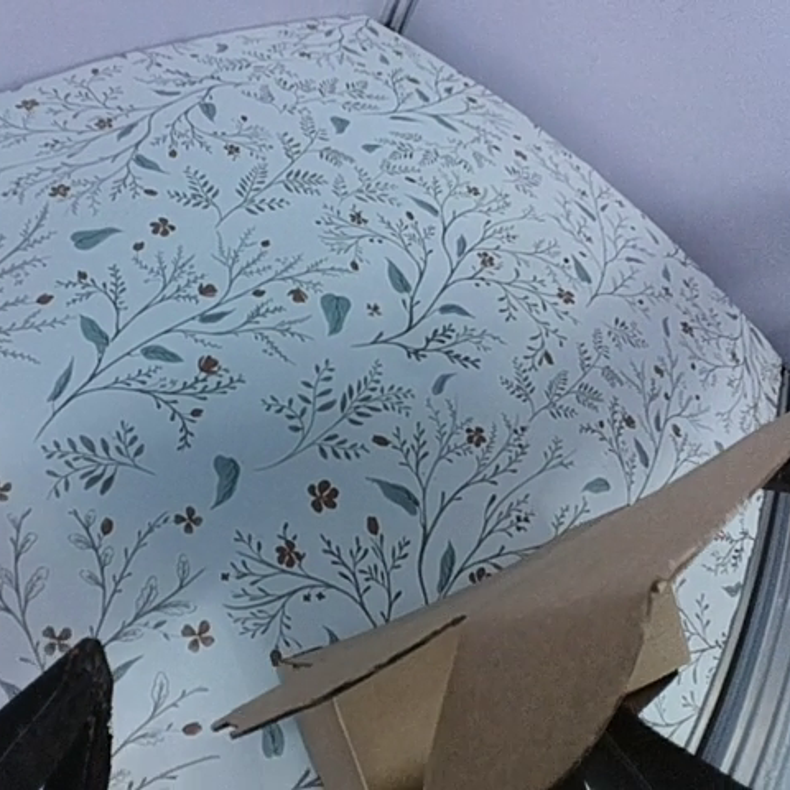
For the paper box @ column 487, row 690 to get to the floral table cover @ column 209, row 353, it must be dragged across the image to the left.
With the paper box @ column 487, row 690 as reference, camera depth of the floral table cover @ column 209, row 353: farther.
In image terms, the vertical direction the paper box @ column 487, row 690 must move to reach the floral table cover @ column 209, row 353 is up.
